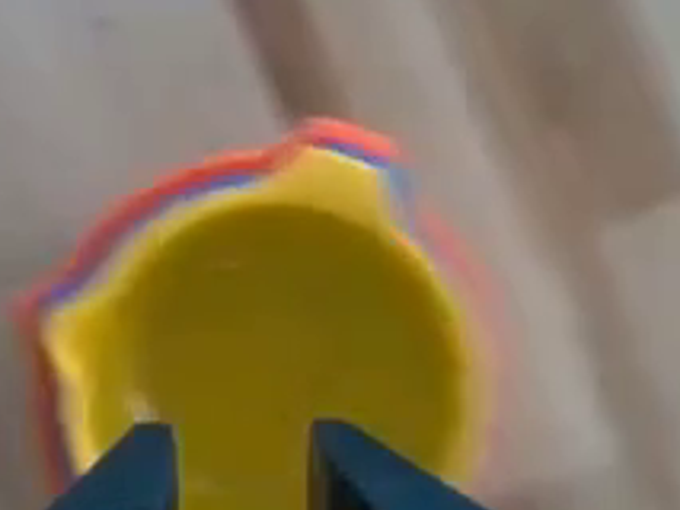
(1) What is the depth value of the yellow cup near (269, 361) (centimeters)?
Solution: Its depth is about 19.9 cm.
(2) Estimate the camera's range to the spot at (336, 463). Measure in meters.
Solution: Its depth is about 0.095 m.
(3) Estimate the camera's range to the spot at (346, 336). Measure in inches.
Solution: Looks like 7.7 in.
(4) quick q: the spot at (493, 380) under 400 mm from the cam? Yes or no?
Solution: yes
